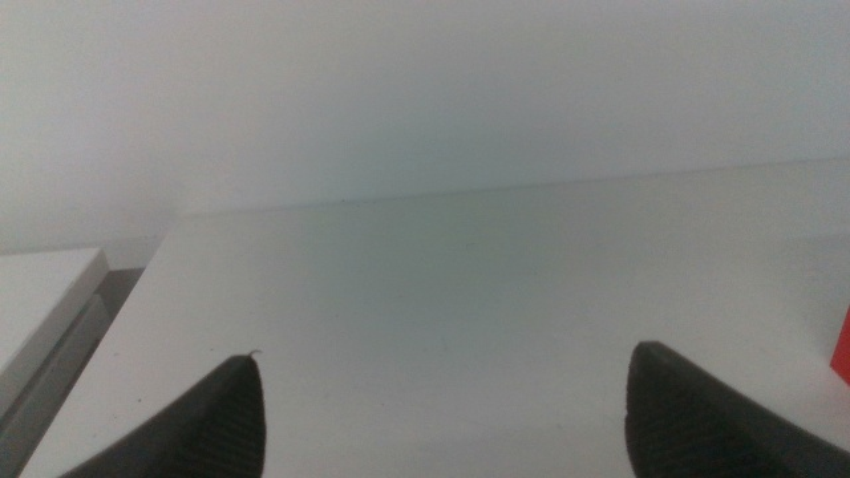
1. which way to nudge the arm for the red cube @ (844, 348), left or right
Right
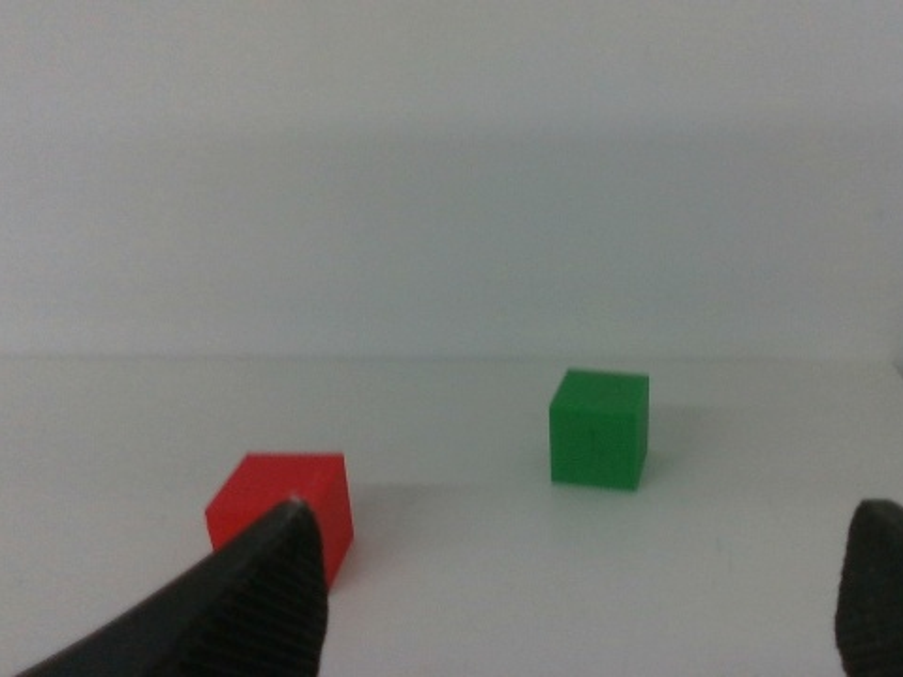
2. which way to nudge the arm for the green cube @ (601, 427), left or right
Right
